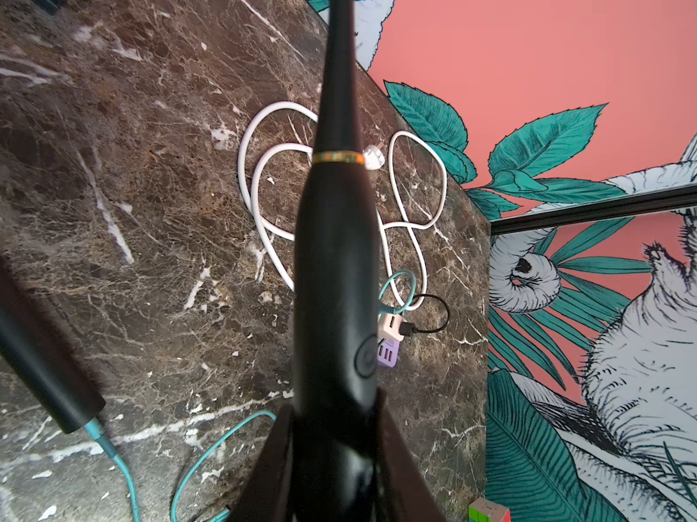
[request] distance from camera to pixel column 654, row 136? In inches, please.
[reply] ~21.8 inches
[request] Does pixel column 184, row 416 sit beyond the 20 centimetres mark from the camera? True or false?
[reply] true
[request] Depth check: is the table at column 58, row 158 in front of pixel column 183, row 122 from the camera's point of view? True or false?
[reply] true
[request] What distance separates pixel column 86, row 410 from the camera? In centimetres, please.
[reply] ~18.3 centimetres
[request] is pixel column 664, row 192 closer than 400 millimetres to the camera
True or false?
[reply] false
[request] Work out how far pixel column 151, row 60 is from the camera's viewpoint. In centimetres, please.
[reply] ~24.5 centimetres
